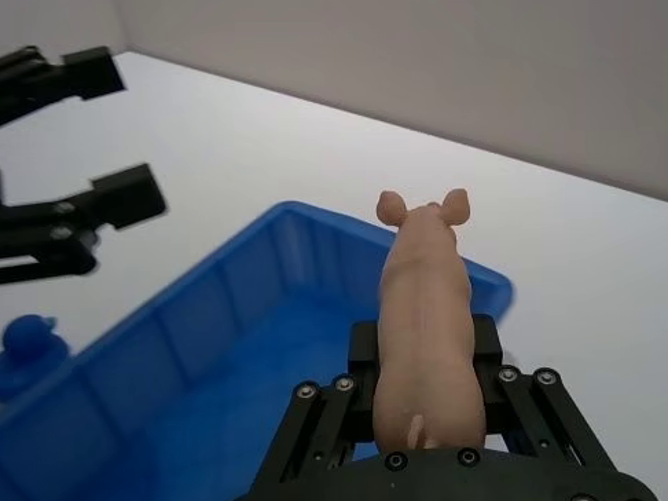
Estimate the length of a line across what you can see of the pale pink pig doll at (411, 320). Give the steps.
Actual size ~ 2.7 cm
Edge pixels: (378, 322), (470, 317)
Size in the image = sqrt((470 - 378)**2 + (322 - 317)**2) = 92 px
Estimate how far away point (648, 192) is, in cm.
49.8
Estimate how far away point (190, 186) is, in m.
0.536
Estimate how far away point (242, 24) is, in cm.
68.2
